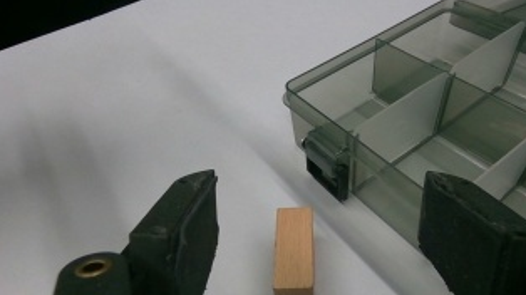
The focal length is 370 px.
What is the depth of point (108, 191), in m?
0.204
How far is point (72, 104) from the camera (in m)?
0.264
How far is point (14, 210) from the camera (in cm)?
20.3
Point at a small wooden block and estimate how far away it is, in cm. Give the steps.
Pixel: (293, 257)
Endpoints: (273, 258), (314, 258)
Size in the image = 314 − 273 = 41 px
Actual size ≈ 1.5 cm
Depth = focal length × actual size / size in the image = 370 × 1.5 / 41 = 13.5 cm
